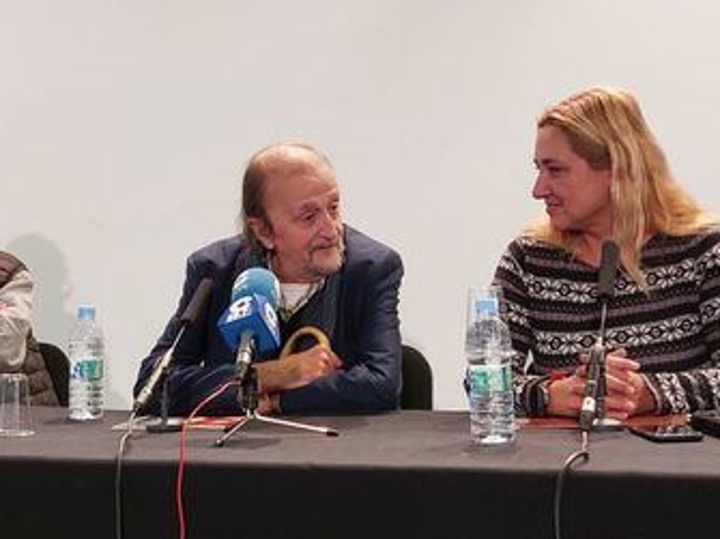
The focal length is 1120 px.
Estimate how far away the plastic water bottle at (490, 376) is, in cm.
161.0
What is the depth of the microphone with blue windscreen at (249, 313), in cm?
173.9
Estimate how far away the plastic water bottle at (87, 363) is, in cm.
202.0
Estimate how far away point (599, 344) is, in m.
1.695
